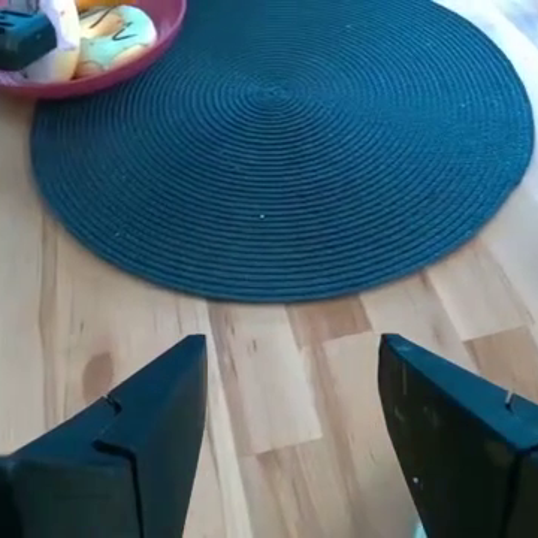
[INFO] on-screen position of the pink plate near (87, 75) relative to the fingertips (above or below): above
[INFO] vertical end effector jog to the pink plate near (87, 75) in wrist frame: up by 6.6 cm
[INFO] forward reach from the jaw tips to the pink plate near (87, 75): 31.1 cm
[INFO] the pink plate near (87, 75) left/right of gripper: left
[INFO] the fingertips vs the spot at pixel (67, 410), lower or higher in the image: higher
